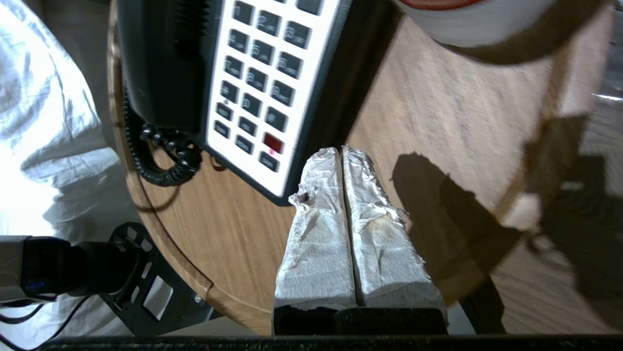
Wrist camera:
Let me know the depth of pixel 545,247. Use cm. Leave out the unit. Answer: 15.2
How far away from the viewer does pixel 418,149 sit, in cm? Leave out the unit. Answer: 17.2
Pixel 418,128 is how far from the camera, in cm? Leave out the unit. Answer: 17.1
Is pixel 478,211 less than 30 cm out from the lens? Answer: yes
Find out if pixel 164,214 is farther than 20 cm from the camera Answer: yes
